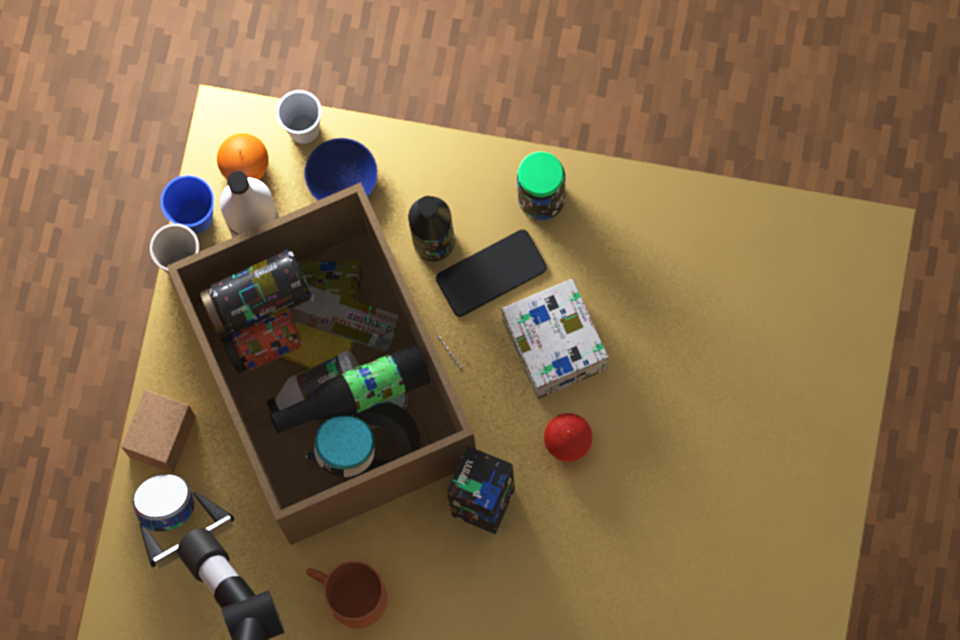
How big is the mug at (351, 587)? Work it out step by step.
True size ≈ 10.0 cm
Opposite edges: (337, 565), (374, 622)
Size in pixels = √((374 - 337)² + (622 - 565)²) = 68 px
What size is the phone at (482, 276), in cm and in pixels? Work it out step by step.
True size ≈ 15.4 cm
Opposite edges: (445, 297), (536, 248)
Size in pixels = √((536 - 445)² + (297 - 248)²) = 103 px
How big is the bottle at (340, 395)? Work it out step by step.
True size ≈ 23.4 cm
Opposite edges: (273, 423), (425, 362)
Size in pixels = √((425 - 273)² + (423 - 362)²) = 164 px
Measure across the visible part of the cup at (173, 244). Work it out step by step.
True size ≈ 7.3 cm
Opposite edges: (155, 262), (190, 229)
Size in pixels = √((190 - 155)² + (262 - 229)²) = 48 px
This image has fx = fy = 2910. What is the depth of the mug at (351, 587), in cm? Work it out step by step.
Distance from the camera = focal length × true size / size in pixels = 2910 × 10.0 / 68 = 427.9 cm
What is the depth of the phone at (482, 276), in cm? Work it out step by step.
Distance from the camera = focal length × true size / size in pixels = 2910 × 15.4 / 103 = 435.1 cm
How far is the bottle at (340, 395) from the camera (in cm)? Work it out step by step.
Distance from the camera = focal length × true size / size in pixels = 2910 × 23.4 / 164 = 415.2 cm
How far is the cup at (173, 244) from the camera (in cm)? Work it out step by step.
Distance from the camera = focal length × true size / size in pixels = 2910 × 7.3 / 48 = 442.6 cm
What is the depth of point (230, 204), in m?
4.148
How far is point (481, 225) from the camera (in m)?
4.361
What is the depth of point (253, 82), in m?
5.098
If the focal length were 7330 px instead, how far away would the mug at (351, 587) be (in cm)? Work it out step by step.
Distance from the camera = focal length × true size / size in pixels = 7330 × 10.0 / 68 = 1077.9 cm
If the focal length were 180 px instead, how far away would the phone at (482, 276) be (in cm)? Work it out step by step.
Distance from the camera = focal length × true size / size in pixels = 180 × 15.4 / 103 = 26.9 cm
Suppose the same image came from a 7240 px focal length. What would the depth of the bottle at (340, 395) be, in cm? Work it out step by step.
Distance from the camera = focal length × true size / size in pixels = 7240 × 23.4 / 164 = 1033.0 cm
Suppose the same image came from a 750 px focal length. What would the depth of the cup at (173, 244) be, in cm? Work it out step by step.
Distance from the camera = focal length × true size / size in pixels = 750 × 7.3 / 48 = 114.1 cm
